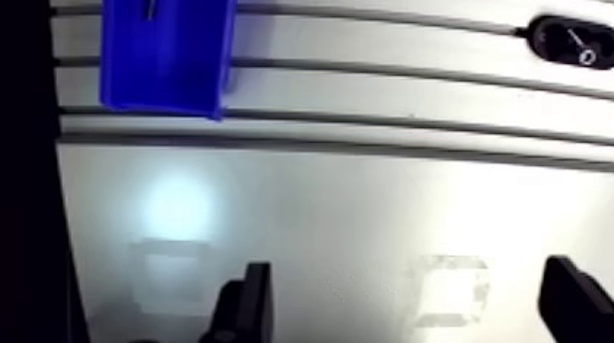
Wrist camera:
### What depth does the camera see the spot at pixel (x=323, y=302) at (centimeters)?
59.9 centimeters

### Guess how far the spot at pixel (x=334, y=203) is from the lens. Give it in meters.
0.550 meters

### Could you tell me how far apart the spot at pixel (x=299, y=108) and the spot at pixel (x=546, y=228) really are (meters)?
0.293 meters

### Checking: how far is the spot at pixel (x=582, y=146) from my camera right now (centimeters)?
53.9 centimeters

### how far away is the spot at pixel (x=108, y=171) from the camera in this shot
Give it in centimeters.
53.3 centimeters

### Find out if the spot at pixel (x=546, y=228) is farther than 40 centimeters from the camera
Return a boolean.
True

